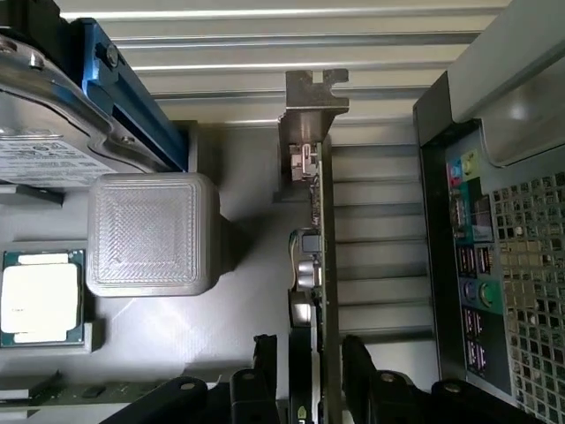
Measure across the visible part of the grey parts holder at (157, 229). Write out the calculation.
Real size ≈ 2.7 cm
Edges: (157, 174), (159, 295)
Apparent size = √((159 - 157)² + (295 - 174)²) = 121 px
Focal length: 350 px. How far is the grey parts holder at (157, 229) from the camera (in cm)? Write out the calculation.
Depth = focal length × real size / apparent size = 350 × 2.7 / 121 = 7.8 cm
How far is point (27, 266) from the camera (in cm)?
19.8
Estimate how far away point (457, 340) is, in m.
0.202
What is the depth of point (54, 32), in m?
0.084
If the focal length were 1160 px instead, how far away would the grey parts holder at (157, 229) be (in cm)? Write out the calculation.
Depth = focal length × real size / apparent size = 1160 × 2.7 / 121 = 25.9 cm
